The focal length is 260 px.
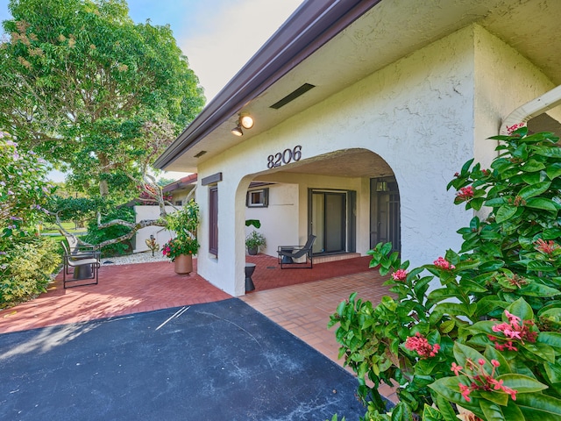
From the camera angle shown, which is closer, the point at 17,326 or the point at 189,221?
the point at 17,326

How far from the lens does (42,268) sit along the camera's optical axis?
572 centimetres

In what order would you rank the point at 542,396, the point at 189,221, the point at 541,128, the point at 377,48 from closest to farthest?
1. the point at 542,396
2. the point at 377,48
3. the point at 541,128
4. the point at 189,221

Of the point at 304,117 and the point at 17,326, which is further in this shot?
the point at 17,326

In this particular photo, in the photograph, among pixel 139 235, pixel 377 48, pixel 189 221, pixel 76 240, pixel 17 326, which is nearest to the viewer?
pixel 377 48

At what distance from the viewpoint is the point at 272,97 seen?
309cm

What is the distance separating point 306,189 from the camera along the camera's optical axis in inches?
356

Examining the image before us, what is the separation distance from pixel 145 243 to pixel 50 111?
23.3ft

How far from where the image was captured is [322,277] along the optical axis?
704 centimetres

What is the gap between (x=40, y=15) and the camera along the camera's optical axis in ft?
32.7

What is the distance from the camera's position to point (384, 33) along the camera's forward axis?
6.25ft

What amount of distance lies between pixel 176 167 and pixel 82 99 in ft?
26.7

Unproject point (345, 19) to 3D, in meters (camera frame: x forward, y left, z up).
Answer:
(1.71, -0.43, 1.25)

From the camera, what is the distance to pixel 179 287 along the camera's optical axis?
6.34 metres

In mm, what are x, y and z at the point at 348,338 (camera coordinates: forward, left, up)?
(1415, -368, -695)

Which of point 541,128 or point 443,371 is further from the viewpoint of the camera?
point 541,128

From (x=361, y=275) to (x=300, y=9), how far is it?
6476 millimetres

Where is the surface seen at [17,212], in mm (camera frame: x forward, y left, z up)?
(4902, 4924, -41)

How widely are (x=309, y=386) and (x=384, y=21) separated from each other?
322 cm

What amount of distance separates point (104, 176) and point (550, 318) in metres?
13.6

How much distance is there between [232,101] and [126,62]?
36.5ft

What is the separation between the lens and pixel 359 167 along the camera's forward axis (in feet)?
24.2

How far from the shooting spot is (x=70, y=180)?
14.2m
